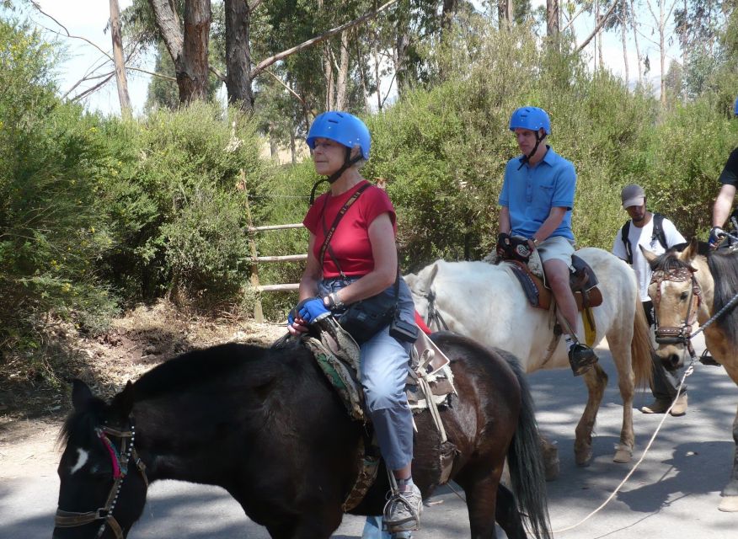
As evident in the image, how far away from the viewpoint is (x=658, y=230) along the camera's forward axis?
25.9 ft

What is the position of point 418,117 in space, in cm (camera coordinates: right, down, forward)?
(100, -309, 1472)

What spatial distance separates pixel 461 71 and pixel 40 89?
857cm

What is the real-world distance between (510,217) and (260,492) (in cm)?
404

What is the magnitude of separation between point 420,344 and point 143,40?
35.7m

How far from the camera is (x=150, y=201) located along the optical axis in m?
11.6

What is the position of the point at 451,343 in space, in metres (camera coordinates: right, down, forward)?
(0.46, 0.41, 4.02)

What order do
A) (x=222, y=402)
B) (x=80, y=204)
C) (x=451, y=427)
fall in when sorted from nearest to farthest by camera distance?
(x=222, y=402), (x=451, y=427), (x=80, y=204)

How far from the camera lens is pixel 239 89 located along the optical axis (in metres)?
16.0

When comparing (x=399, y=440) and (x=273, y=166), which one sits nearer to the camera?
(x=399, y=440)

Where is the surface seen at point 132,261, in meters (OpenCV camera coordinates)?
(-3.93, -0.13, 12.05)

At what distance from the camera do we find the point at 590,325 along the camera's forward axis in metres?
6.46

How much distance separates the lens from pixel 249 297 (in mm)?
12781

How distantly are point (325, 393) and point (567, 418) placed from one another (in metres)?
5.26

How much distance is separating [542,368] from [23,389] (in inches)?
245

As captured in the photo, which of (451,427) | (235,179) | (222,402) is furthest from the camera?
(235,179)

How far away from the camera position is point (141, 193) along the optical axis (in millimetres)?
11578

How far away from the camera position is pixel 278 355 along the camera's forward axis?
11.1 feet

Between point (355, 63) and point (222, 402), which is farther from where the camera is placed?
point (355, 63)

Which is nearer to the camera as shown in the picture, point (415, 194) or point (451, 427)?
point (451, 427)

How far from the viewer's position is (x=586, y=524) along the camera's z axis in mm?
5203

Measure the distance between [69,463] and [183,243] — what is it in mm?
9521

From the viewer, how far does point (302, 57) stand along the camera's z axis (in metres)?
36.4
